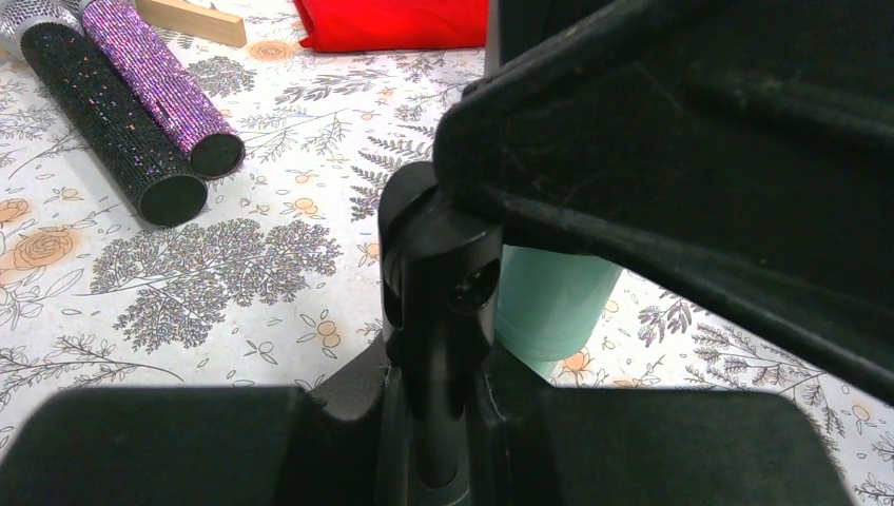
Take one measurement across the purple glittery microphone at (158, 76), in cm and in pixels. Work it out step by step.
True span ≈ 3.7 cm
Edge pixels: (136, 95), (178, 61)
Span in the image = √((178 − 136)² + (95 − 61)²) = 54 px
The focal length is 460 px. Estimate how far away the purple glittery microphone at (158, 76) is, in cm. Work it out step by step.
Distance = focal length × true span ÷ span in the image = 460 × 3.7 ÷ 54 = 31.5 cm
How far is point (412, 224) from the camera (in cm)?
7.5
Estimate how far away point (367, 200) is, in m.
0.308
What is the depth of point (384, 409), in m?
0.070
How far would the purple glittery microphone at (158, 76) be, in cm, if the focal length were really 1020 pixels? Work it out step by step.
Distance = focal length × true span ÷ span in the image = 1020 × 3.7 ÷ 54 = 69.9 cm
